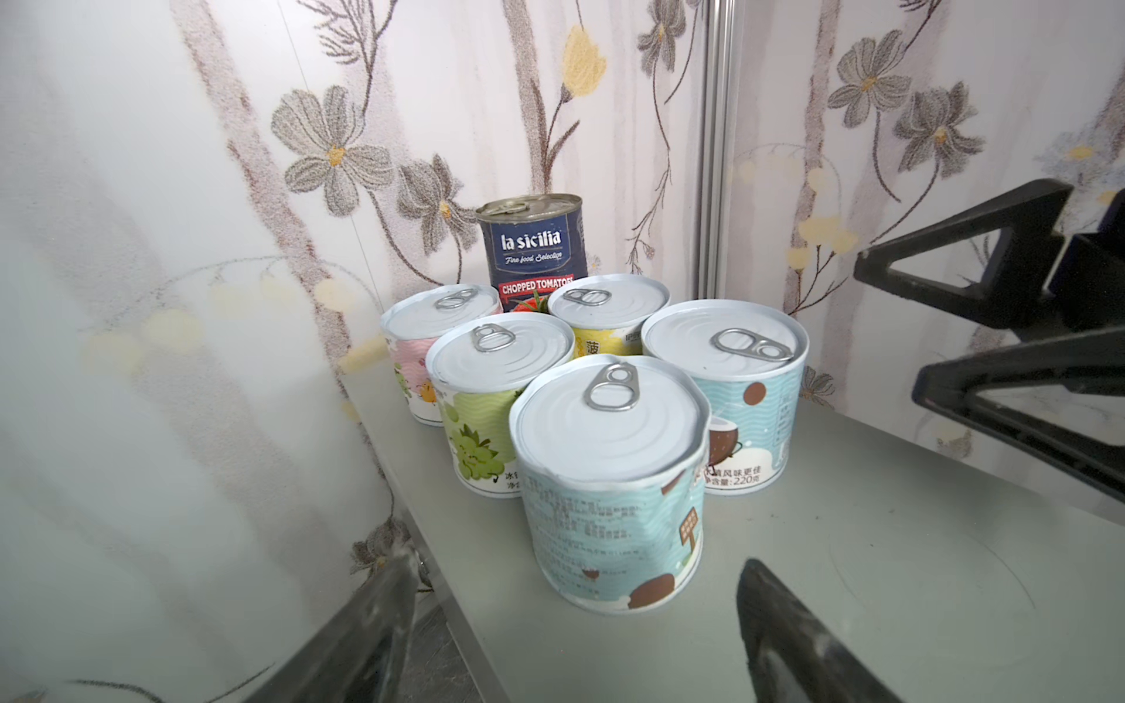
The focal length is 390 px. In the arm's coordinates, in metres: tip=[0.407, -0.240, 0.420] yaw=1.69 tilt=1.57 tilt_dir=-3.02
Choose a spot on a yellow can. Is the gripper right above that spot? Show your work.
Yellow can: pixel (603, 306)
Going straight down, the gripper lands at: (573, 580)
Offset right in the image ≈ 0.019 m
Offset up in the image ≈ 0.158 m
Image right, in the arm's axes = (cos(yaw), sin(yaw)) = (cos(1.69), sin(1.69)) = (-0.119, 0.993)
Image up, in the arm's axes = (-sin(yaw), cos(yaw)) = (-0.993, -0.119)
Move = offset right · image right + offset up · image up = 0.019 · (-0.119, 0.993) + 0.158 · (-0.993, -0.119) = (-0.159, 0.000) m
Target = tip + move = (0.407, -0.240) + (-0.159, 0.000) = (0.248, -0.240) m
Distance to move = √((-0.159)² + 0.000²) = 0.159 m
Lined up (within 0.02 m)? 0.159 ≥ 0.02, so no
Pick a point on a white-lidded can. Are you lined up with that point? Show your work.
White-lidded can: pixel (611, 416)
Going straight down, the gripper lands at: (573, 580)
Offset right in the image ≈ 0.014 m
Offset up in the image ≈ 0.058 m
Image right, in the arm's axes = (cos(yaw), sin(yaw)) = (cos(1.69), sin(1.69)) = (-0.119, 0.993)
Image up, in the arm's axes = (-sin(yaw), cos(yaw)) = (-0.993, -0.119)
Move = offset right · image right + offset up · image up = 0.014 · (-0.119, 0.993) + 0.058 · (-0.993, -0.119) = (-0.059, 0.007) m
Target = tip + move = (0.407, -0.240) + (-0.059, 0.007) = (0.348, -0.233) m
Distance to move = √((-0.059)² + 0.007²) = 0.059 m
Lined up (within 0.02 m)? 0.059 ≥ 0.02, so no
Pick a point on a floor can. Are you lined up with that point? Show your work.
Floor can: pixel (490, 355)
Going straight down, the gripper lands at: (573, 580)
Offset right in the image ≈ -0.041 m
Offset up in the image ≈ 0.113 m
Image right, in the arm's axes = (cos(yaw), sin(yaw)) = (cos(1.69), sin(1.69)) = (-0.119, 0.993)
Image up, in the arm's axes = (-sin(yaw), cos(yaw)) = (-0.993, -0.119)
Move = offset right · image right + offset up · image up = -0.041 · (-0.119, 0.993) + 0.113 · (-0.993, -0.119) = (-0.107, -0.054) m
Target = tip + move = (0.407, -0.240) + (-0.107, -0.054) = (0.300, -0.294) m
Distance to move = √((-0.107)² + (-0.054)²) = 0.120 m
Lined up (within 0.02 m)? 0.120 ≥ 0.02, so no
